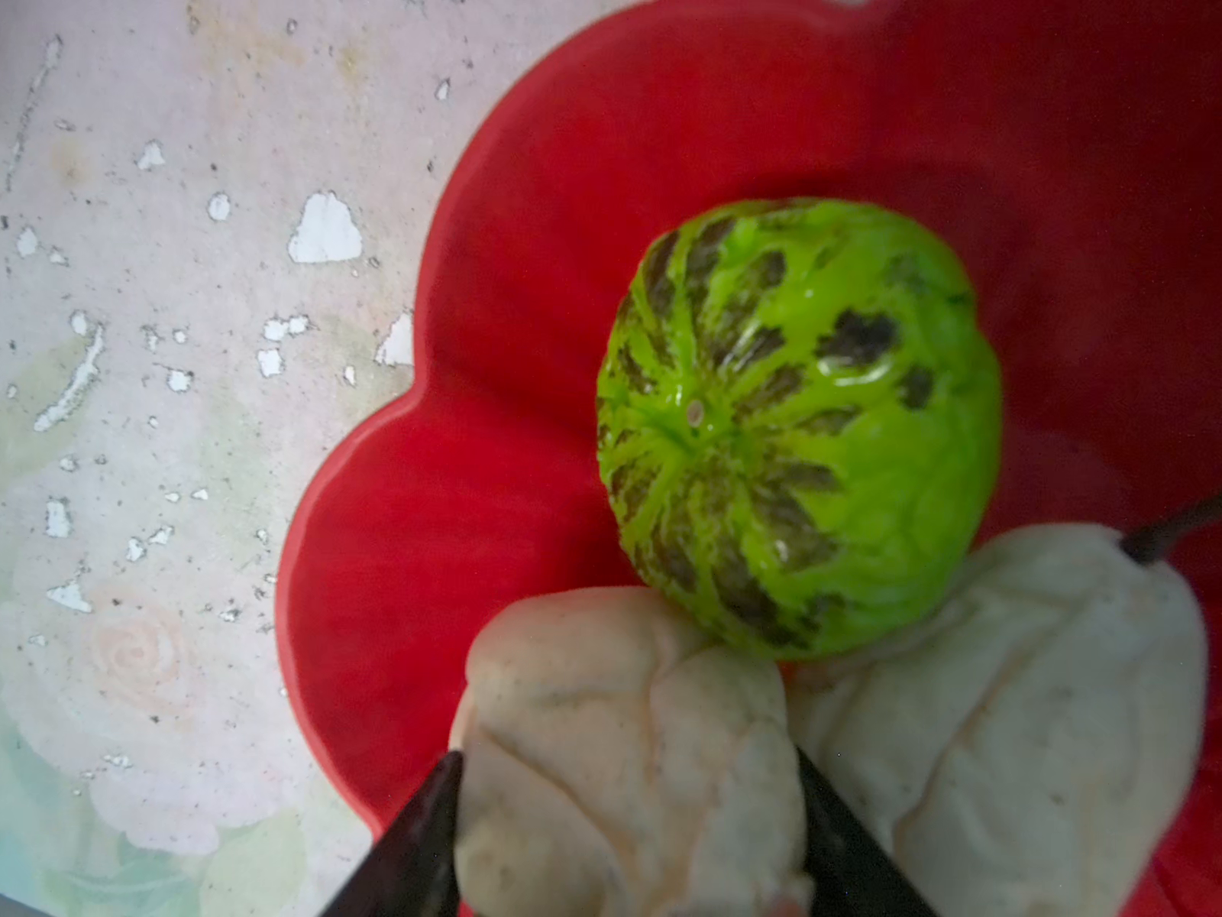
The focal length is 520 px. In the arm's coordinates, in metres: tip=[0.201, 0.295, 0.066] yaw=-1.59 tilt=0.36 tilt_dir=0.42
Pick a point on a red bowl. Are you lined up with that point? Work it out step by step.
Red bowl: at (1108, 141)
Going straight down, the gripper lands at: (639, 641)
Gap right in the image ~ 0.085 m
Gap up in the image ~ 0.106 m
Image right, in the arm's axes = (cos(yaw), sin(yaw)) = (cos(-1.59), sin(-1.59)) = (-0.019, -1.000)
Image up, in the arm's axes = (-sin(yaw), cos(yaw)) = (1.000, -0.019)
Move = gap right * image right + gap up * image up = 0.085 * (-0.019, -1.000) + 0.106 * (1.000, -0.019) = (0.104, -0.087) m
Goal = tip + move = (0.201, 0.295) + (0.104, -0.087) = (0.305, 0.208) m
Length of the move = sqrt(0.104**2 + (-0.087)**2) = 0.136 m
Lined up (within 0.02 m)? 0.136 >= 0.02, so no
